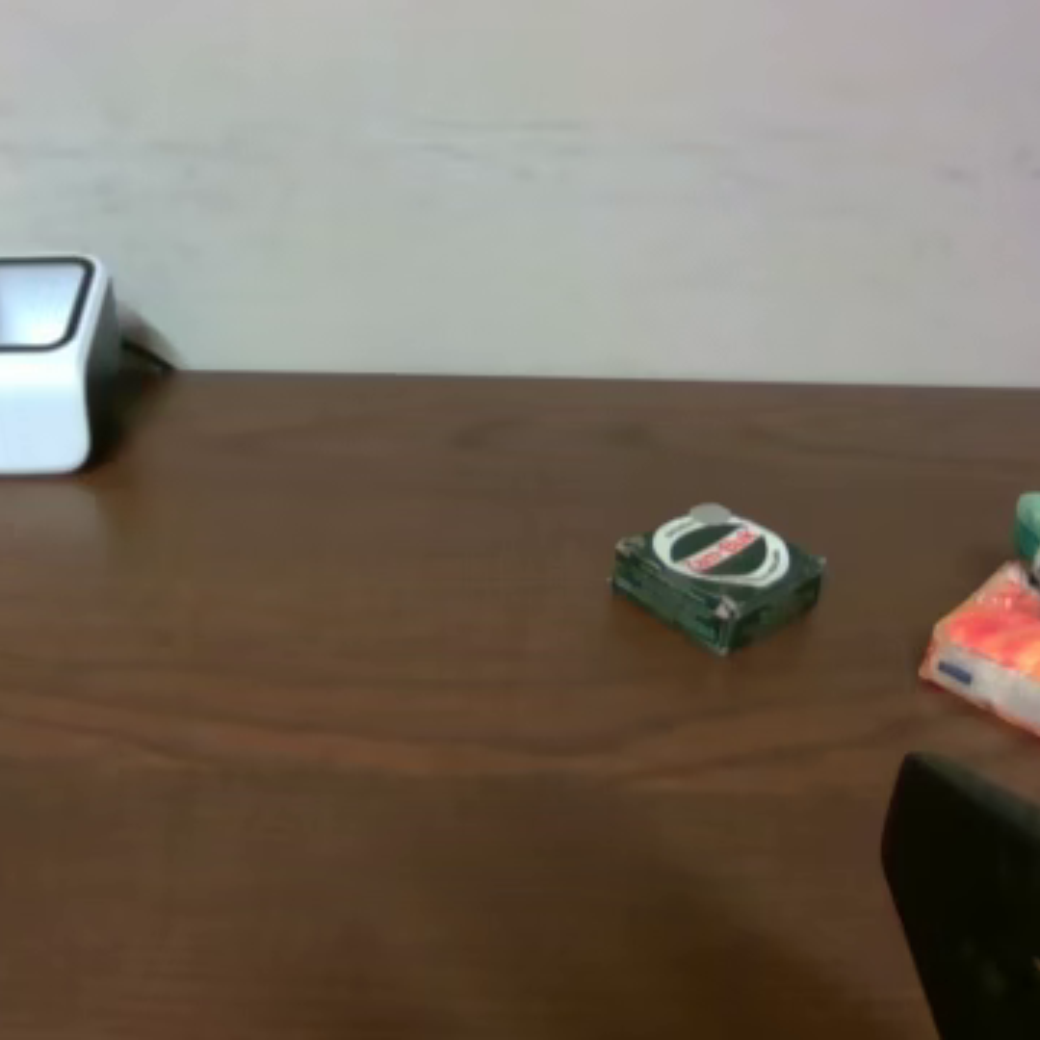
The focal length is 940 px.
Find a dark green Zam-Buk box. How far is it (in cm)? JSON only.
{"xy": [715, 573], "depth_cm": 38.4}
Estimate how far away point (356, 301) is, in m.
0.60
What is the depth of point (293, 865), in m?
0.29
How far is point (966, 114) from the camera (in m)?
0.52
